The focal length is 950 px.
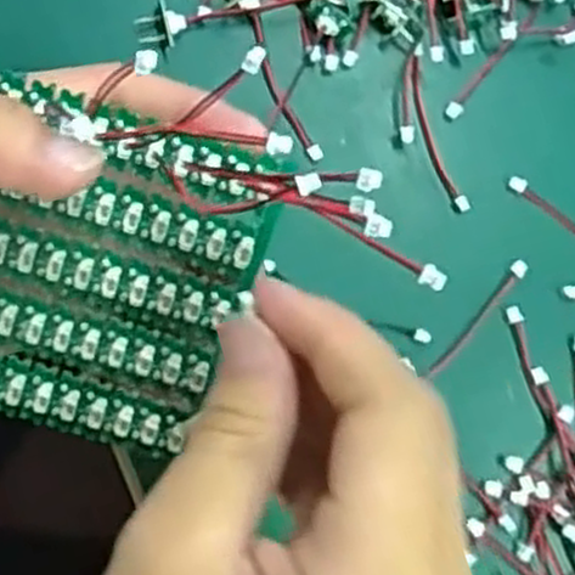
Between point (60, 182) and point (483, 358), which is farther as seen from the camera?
point (483, 358)

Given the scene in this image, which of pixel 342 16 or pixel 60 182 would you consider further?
pixel 342 16

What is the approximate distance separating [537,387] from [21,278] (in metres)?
0.165

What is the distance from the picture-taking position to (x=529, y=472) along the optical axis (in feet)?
1.012

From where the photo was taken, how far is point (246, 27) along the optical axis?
0.313 meters

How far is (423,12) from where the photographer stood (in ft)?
1.033

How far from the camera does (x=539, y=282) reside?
0.316 meters

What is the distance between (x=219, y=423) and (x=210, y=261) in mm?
55

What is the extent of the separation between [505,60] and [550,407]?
0.374 feet

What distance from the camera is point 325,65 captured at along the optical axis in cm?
31.1

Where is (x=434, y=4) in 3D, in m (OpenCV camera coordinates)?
(0.049, -0.094, 0.316)

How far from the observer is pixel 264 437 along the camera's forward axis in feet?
0.670

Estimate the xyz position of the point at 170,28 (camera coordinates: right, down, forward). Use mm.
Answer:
(-38, -84, 301)

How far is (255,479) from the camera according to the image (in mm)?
202

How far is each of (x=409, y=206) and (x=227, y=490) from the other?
145mm

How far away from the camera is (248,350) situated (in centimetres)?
21.0

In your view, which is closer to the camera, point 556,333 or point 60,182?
point 60,182

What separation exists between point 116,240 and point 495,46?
6.13 inches

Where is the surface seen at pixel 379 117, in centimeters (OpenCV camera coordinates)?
(3.0, -5.6, 31.6)

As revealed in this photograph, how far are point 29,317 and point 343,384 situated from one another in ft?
0.303

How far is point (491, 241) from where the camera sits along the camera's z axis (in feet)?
1.040
